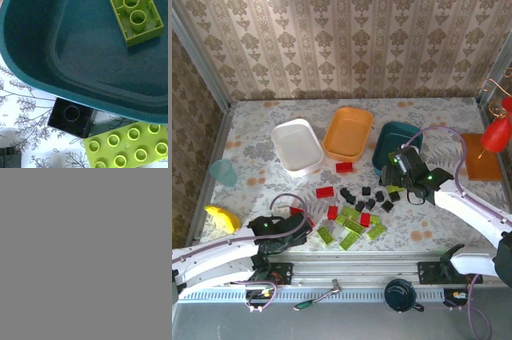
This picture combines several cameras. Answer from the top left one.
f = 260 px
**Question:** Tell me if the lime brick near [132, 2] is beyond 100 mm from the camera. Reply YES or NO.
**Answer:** YES

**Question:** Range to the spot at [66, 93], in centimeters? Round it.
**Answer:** Close to 16 cm.

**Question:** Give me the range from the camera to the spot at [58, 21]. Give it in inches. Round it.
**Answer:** 9 in, roughly.

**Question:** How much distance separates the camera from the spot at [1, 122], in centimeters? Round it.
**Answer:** Looks like 24 cm.

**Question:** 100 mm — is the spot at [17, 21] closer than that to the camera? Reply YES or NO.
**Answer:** NO

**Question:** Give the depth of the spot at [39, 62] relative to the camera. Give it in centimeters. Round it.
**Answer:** Roughly 22 cm from the viewpoint.

